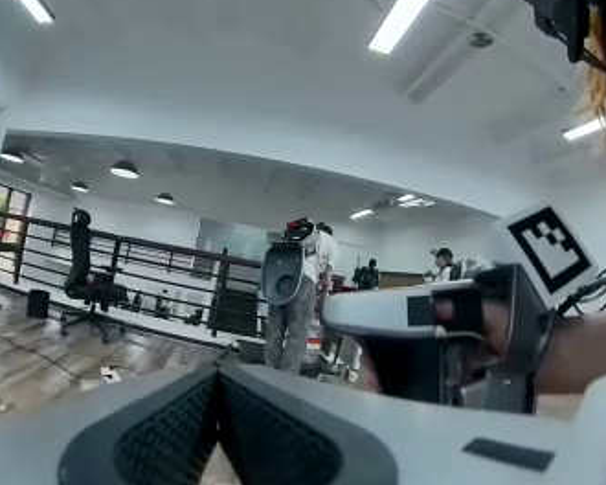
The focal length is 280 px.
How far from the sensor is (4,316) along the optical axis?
1.570 metres

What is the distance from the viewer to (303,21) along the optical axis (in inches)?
106.11

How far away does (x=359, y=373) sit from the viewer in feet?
9.373

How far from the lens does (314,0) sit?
2420 millimetres

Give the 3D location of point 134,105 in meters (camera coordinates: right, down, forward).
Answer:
(-1.950, -1.689, 2.684)

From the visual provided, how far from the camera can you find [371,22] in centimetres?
265.0

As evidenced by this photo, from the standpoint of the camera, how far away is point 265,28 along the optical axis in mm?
2804

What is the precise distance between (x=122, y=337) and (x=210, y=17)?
3.768 m

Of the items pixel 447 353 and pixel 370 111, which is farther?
pixel 370 111

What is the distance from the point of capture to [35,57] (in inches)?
87.57

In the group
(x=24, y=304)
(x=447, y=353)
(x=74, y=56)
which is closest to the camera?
(x=447, y=353)

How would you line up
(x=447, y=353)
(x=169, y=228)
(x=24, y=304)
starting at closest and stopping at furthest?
(x=447, y=353) < (x=24, y=304) < (x=169, y=228)

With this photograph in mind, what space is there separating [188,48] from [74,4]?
1.608 metres

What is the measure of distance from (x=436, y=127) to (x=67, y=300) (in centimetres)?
524.0

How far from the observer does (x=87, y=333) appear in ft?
6.594

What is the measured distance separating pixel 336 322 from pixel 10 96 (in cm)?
469.1

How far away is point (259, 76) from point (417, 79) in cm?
196.1

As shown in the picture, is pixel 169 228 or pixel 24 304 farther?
pixel 169 228

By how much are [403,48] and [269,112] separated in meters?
1.802

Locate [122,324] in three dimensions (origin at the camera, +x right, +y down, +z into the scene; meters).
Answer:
(-1.897, 0.942, 2.518)

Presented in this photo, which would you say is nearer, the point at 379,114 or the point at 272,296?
the point at 272,296

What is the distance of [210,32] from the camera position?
9.226 ft

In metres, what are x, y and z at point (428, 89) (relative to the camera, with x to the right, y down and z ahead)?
(1.675, -1.858, 3.266)
